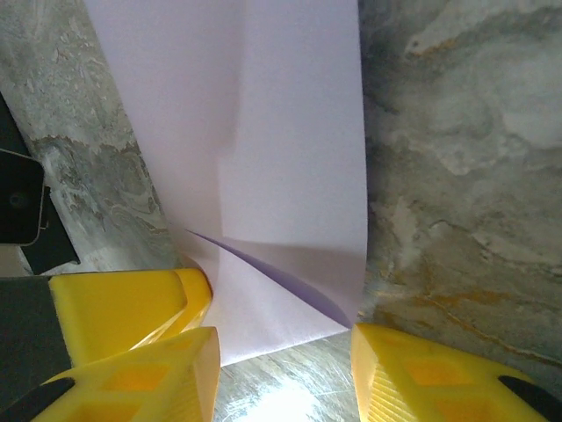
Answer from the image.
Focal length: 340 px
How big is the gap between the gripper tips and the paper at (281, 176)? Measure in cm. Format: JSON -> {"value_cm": 4.5}
